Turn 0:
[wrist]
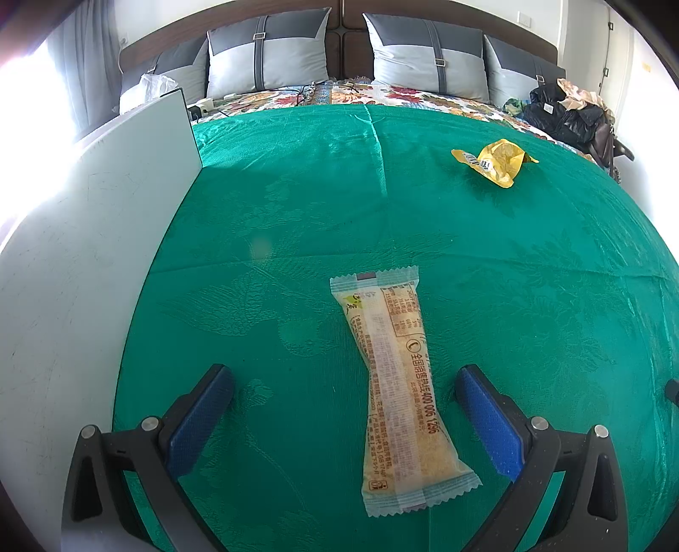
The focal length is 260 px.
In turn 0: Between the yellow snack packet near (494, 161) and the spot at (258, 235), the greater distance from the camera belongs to the yellow snack packet near (494, 161).
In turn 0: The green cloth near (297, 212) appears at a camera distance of 18 cm.
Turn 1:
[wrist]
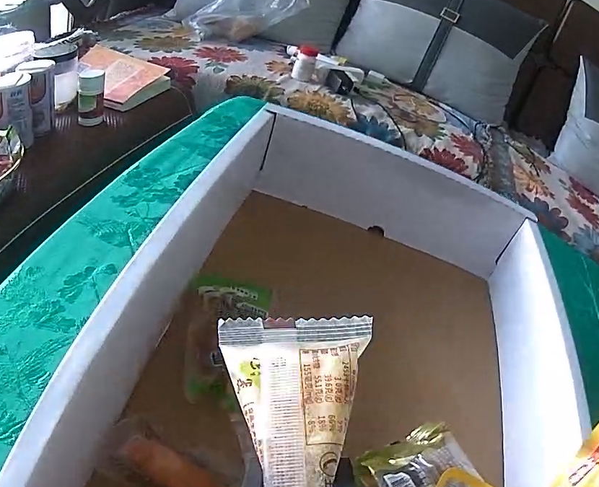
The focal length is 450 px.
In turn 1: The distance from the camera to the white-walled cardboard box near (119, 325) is 22 cm.
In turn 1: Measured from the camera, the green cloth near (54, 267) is 35 cm away.
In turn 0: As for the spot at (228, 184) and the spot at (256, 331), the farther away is the spot at (228, 184).
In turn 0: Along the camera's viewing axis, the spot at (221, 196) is 20 cm out.
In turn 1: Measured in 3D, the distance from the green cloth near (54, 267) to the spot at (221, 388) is 19 cm.
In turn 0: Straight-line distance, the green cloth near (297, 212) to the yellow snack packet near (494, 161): 20 cm.
